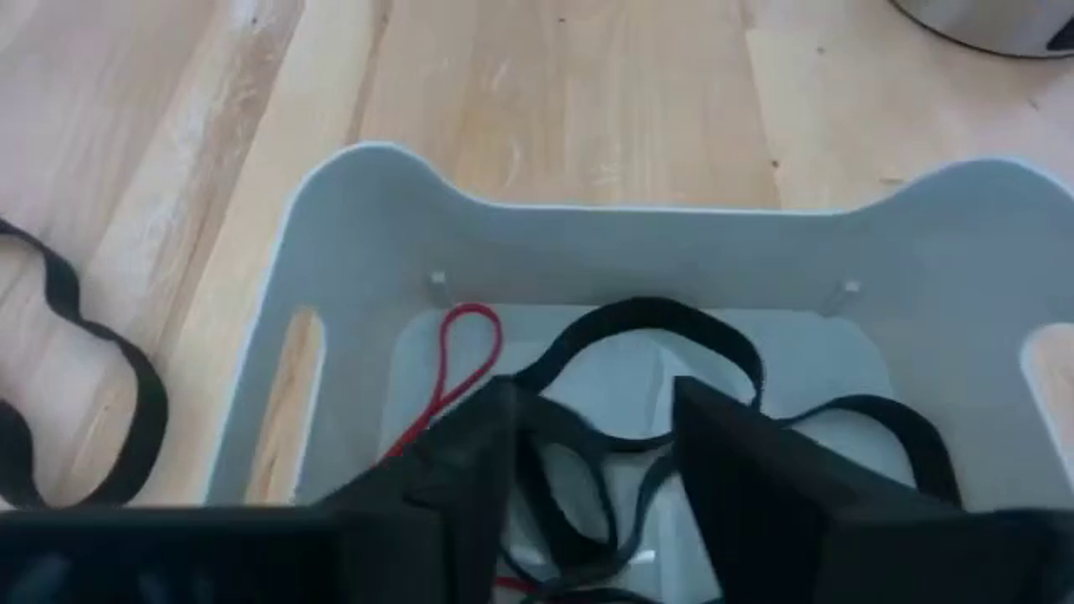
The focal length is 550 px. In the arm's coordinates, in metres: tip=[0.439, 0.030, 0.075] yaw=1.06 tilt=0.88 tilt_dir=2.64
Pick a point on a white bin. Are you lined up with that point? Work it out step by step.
White bin: pixel (890, 296)
Going straight down, the gripper lands at: (575, 473)
Error right in the image ≈ 0.099 m
Error up in the image ≈ 0.049 m
Image right, in the arm's axes = (cos(yaw), sin(yaw)) = (cos(1.06), sin(1.06)) = (0.489, 0.872)
Image up, in the arm's axes = (-sin(yaw), cos(yaw)) = (-0.872, 0.489)
Move = error right × image right + error up × image up = 0.099 × (0.489, 0.872) + 0.049 × (-0.872, 0.489) = (0.006, 0.110) m
New position = tip + move = (0.439, 0.030) + (0.006, 0.110) = (0.445, 0.140) m
Distance to move = √(0.006² + 0.110²) = 0.110 m
Lined up (within 0.02 m)? 0.110 ≥ 0.02, so no
